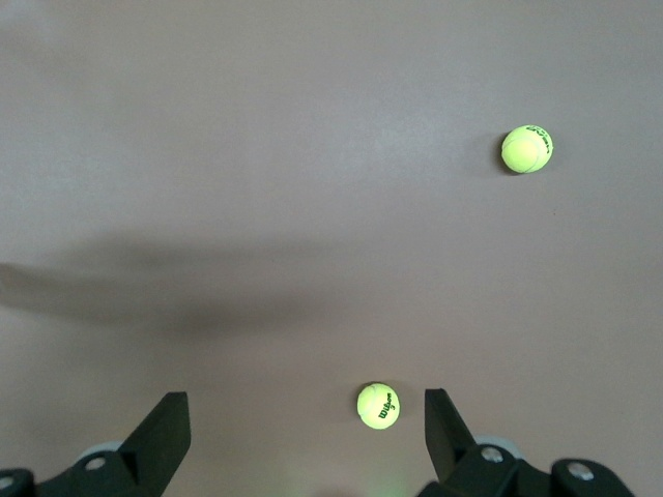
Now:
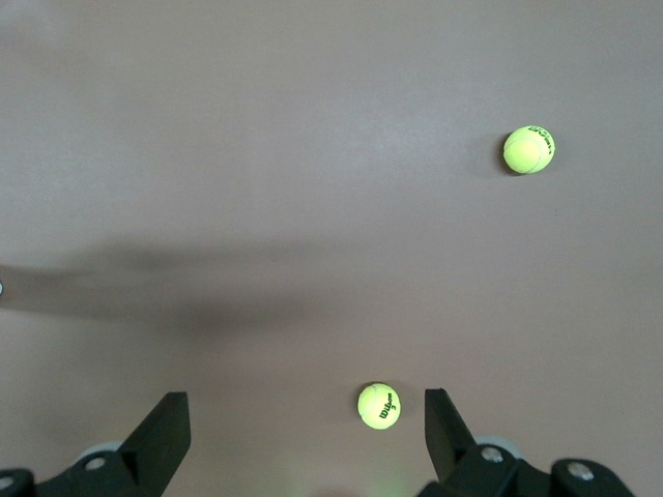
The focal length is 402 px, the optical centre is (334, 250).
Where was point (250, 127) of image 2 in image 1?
[248, 128]
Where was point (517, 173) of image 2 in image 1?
[515, 172]
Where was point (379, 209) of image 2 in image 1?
[378, 209]
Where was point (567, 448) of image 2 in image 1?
[567, 448]
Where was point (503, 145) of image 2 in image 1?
[502, 145]
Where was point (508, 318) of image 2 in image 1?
[507, 317]
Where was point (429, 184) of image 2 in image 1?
[427, 184]
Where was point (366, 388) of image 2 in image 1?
[365, 388]
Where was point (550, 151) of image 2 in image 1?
[548, 150]
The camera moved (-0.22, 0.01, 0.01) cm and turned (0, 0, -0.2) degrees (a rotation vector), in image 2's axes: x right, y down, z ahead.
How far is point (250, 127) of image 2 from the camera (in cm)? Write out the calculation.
In image 1: (248, 128)
Lens distortion: small
Without the rotation = (248, 128) rotated by (0, 0, 0.2) degrees = (248, 128)
Shift in x = 248 - 250 = -2 px, too small to triangulate
Depth by eye ≈ 60.7 cm
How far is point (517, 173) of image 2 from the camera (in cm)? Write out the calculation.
In image 1: (515, 172)
Lens distortion: small
Without the rotation = (515, 172) rotated by (0, 0, 0.2) degrees = (515, 173)
Shift in x = 515 - 517 = -2 px, too small to triangulate
Depth by eye ≈ 61.0 cm
